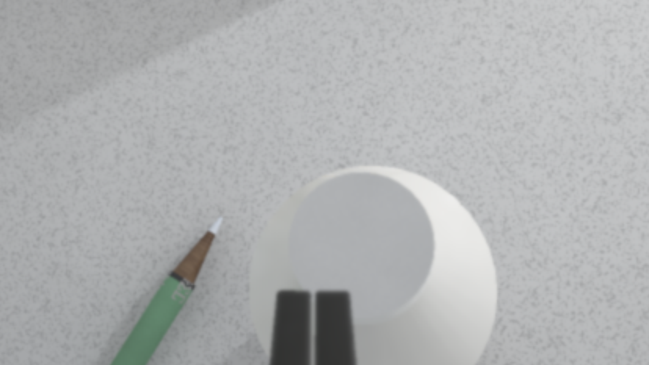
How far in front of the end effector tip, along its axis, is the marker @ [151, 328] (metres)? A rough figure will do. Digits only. 0.22
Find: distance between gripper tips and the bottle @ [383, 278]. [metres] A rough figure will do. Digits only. 0.04
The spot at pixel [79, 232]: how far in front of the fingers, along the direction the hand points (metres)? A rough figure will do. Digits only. 0.25
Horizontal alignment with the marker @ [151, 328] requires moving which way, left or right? left
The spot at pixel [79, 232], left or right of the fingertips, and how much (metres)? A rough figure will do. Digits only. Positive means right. -0.10
